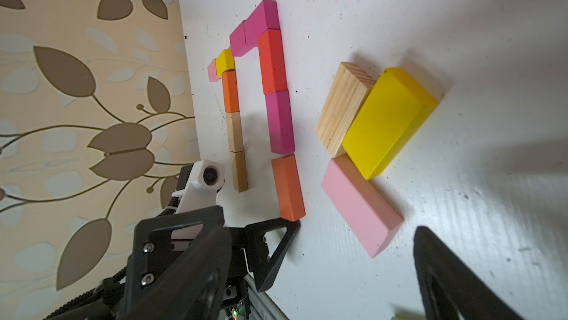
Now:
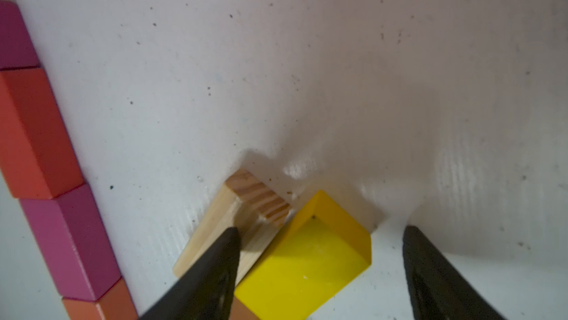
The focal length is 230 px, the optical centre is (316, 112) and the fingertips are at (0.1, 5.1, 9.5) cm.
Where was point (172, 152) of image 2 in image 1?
[322, 61]
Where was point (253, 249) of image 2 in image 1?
[352, 108]
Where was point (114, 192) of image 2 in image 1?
[297, 94]
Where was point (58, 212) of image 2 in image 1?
[276, 99]
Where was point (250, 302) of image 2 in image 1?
[349, 150]
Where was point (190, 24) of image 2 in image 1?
out of view
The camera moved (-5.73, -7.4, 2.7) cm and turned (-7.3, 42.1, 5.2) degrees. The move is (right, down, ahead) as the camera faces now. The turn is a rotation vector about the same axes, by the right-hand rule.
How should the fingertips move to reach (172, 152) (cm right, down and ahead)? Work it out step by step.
In image 1: (322, 61)
Lens distortion: small
With the camera's turn undone = (322, 61) rotated by (7.3, -42.1, -5.2) degrees = (104, 14)
Disparity in y = 14 - 152 = -138 px
Pixels from centre = 14 - 112 = -98 px
Depth = (focal length · move down - pixels from centre · move ahead) / disparity = (230 · (-7.4) - (-98) · 2.7) / (-138) = (-1702 - (-264.6)) / (-138) = -1437.4 / (-138) = 10.4 cm
Right of the camera = (x - centre x) · depth / focal length = (172 - 316) · 10.4 / 230 = -6.5 cm
Down from the camera = (y - centre y) · depth / focal length = (152 - 112) · 10.4 / 230 = 1.8 cm
Offset = (right, down, depth) - fingertips = (-6.5, 1.8, 10.4) - (0.1, 5.1, 9.5) = (-6.6, -3.3, 0.9) cm
Would the fingertips close on that exact spot? no
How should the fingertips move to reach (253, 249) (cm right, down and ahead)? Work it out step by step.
In image 1: (352, 108)
Lens distortion: small
With the camera's turn undone = (352, 108) rotated by (7.3, -42.1, -5.2) degrees = (162, 79)
Disparity in y = 79 - 249 = -170 px
Pixels from centre = 79 - 112 = -33 px
Depth = (focal length · move down - pixels from centre · move ahead) / disparity = (230 · (-7.4) - (-33) · 2.7) / (-170) = (-1702 - (-89.1)) / (-170) = -1612.9 / (-170) = 9.5 cm
Right of the camera ≈ -2.6 cm
Down from the camera ≈ 5.3 cm
Offset = (right, down, depth) - fingertips = (-2.6, 5.3, 9.5) - (0.1, 5.1, 9.5) = (-2.7, 0.2, 0.0) cm
Would the fingertips close on that exact spot? maybe
